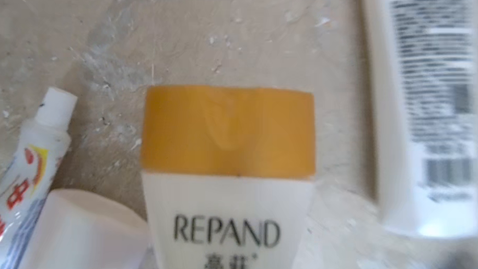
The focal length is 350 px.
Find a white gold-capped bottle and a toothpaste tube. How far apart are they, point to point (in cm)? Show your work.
White gold-capped bottle: at (228, 200), depth ~ 6.8 cm
Toothpaste tube: at (3, 235), depth ~ 12.2 cm
Difference across the image ~ 8.0 cm
Depth difference = 12.2 - 6.8 = 5.4 cm
Straight-line distance = sqrt(difference across the image**2 + depth difference**2) = sqrt(8.0**2 + 5.4**2) = 9.7 cm
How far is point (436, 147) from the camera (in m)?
0.127
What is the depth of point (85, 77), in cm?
14.4
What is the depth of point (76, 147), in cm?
14.3
